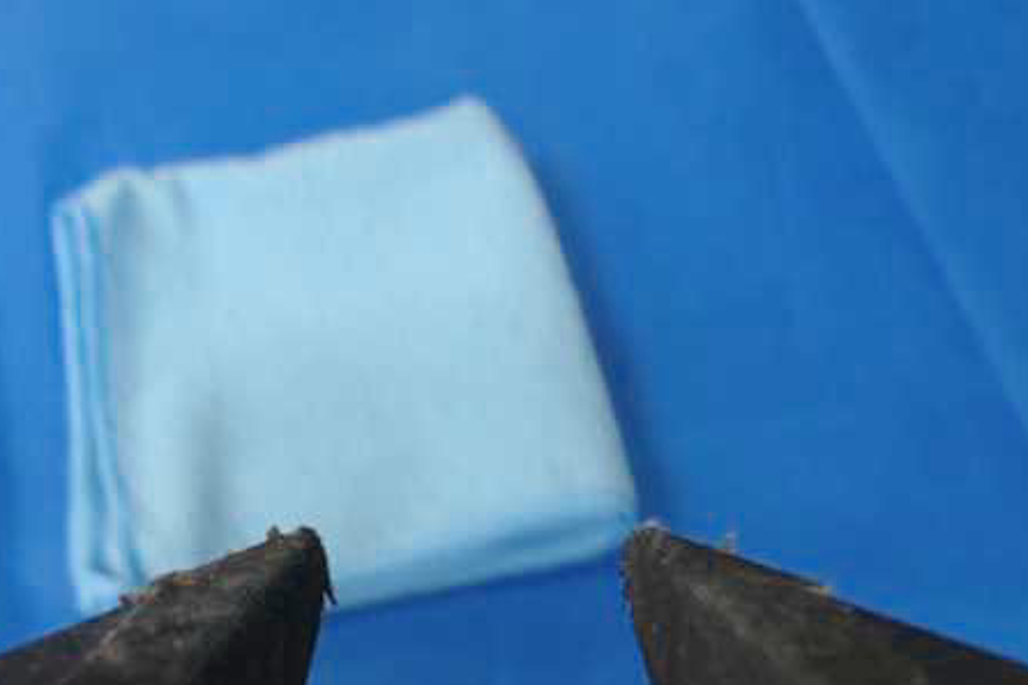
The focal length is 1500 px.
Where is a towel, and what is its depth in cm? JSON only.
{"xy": [323, 335], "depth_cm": 41.9}
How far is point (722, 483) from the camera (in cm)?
40.3
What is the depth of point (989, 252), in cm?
43.7
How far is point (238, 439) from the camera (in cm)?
40.4
